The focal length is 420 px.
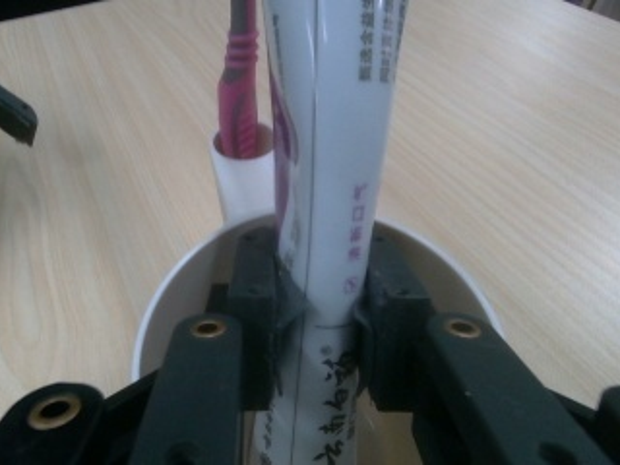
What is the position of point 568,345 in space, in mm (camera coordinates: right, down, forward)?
(116, 51, 200)

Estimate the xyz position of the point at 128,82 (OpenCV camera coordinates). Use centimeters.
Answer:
(-14.7, -12.2, 32.9)

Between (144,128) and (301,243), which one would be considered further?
(144,128)

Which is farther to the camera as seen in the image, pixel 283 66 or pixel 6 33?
pixel 6 33

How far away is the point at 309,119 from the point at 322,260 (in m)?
0.025

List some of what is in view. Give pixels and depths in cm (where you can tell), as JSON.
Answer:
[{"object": "white cup", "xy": [152, 328]}, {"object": "toothpaste tube", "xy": [336, 146], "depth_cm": 7.0}, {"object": "toothbrush holder", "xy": [241, 179]}]

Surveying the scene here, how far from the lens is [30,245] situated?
0.219 meters

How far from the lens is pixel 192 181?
257mm

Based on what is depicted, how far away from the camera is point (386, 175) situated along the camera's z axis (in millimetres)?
268

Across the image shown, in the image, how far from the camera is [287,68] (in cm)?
6.6

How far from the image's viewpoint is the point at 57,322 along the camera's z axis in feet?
0.626

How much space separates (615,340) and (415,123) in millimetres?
175

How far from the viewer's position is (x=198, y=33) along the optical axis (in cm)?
38.6

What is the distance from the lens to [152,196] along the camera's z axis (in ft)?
0.811

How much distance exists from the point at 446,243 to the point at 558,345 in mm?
69

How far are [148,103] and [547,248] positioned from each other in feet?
0.921

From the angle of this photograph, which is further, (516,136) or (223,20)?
(223,20)

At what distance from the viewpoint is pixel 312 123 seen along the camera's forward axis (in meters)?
0.069
